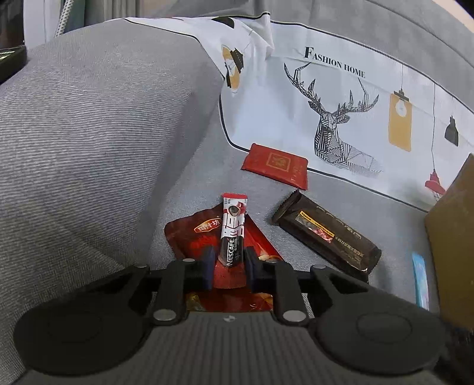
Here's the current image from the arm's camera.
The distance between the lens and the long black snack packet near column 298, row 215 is 21.0 centimeters.
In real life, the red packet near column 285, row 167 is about 8.1 centimeters long.
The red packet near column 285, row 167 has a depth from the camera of 27.0 centimeters.
